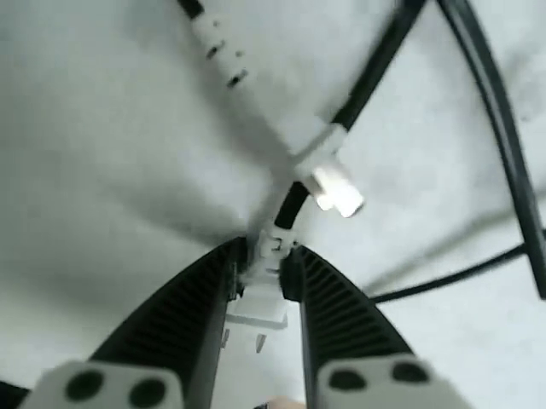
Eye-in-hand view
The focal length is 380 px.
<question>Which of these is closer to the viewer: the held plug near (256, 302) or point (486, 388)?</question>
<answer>The held plug near (256, 302).</answer>
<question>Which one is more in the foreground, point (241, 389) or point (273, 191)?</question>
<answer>Point (273, 191).</answer>
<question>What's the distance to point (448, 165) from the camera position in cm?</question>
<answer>10.0 cm.</answer>
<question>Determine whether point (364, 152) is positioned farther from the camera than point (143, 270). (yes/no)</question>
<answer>No.</answer>
